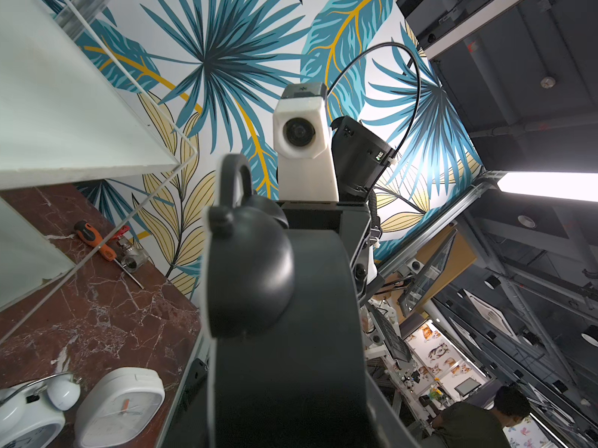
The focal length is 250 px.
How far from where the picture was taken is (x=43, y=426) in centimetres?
26.1

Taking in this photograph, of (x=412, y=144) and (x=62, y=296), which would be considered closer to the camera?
(x=62, y=296)

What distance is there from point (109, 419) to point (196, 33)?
0.767m

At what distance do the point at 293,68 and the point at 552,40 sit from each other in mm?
2933

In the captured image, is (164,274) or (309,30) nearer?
(309,30)

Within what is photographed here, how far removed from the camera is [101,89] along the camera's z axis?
0.742 ft

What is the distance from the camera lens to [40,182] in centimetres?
10.5

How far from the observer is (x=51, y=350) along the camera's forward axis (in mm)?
359

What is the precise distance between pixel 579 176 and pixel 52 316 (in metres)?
1.052

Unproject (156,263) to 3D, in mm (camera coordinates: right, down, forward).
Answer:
(-433, 111, 741)

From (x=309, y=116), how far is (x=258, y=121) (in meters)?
0.583

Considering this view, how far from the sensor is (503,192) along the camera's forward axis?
2.329ft

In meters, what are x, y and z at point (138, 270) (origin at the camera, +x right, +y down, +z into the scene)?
(-0.412, 0.112, 0.624)

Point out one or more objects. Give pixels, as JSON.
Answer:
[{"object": "orange screwdriver", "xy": [96, 242]}]

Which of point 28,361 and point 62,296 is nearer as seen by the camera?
point 28,361

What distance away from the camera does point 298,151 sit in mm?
174

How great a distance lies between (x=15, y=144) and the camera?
9.8 cm

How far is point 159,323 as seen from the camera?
1.860ft
